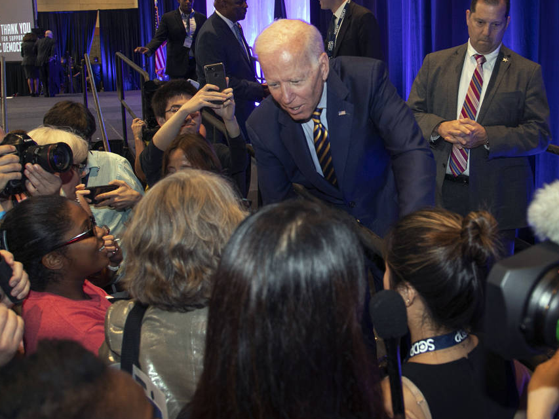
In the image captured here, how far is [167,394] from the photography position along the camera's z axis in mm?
1256

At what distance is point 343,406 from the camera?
0.82 metres

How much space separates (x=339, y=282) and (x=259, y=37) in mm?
1339

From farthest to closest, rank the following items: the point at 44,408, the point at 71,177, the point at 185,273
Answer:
1. the point at 71,177
2. the point at 185,273
3. the point at 44,408

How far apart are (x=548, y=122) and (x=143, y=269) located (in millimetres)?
2095

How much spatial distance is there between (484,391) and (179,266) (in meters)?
0.71

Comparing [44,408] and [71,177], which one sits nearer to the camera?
[44,408]

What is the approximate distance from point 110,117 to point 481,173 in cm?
790

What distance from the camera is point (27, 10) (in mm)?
13302

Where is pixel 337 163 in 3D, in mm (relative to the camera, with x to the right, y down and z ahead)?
(213, -168, 2129)

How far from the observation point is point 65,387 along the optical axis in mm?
626

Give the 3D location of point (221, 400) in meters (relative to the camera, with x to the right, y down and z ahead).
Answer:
(-0.08, 0.27, 0.82)

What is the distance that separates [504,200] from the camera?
9.04 feet

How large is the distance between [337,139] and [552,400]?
124 centimetres

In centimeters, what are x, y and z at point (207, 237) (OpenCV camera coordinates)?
(-16, 7, 132)

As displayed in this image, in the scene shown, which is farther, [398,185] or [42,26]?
[42,26]

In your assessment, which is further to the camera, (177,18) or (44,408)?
(177,18)

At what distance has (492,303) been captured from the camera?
2.49ft

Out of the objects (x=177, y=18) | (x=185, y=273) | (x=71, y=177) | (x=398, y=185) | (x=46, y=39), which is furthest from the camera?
(x=46, y=39)

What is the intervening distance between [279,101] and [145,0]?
14.0 metres

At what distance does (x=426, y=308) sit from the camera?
130 centimetres

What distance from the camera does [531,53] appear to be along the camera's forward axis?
10.7 ft

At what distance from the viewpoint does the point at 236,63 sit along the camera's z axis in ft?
14.4
